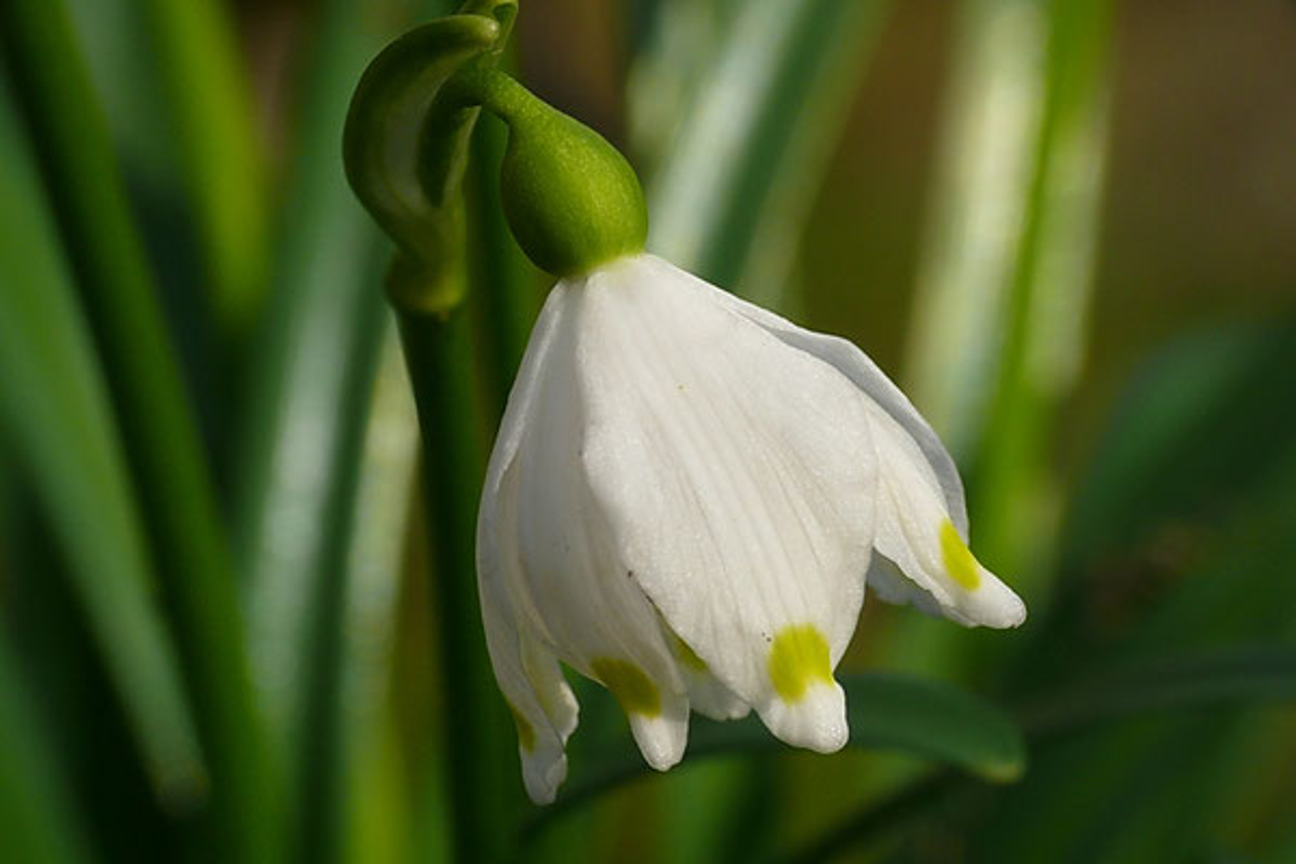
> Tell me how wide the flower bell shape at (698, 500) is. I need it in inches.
0.8 in.
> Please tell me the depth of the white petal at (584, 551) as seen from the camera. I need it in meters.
0.123 m.
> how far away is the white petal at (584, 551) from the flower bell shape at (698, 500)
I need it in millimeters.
5 mm.
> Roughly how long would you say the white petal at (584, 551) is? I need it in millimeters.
21 mm.
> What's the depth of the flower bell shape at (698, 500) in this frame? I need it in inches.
4.8 in.
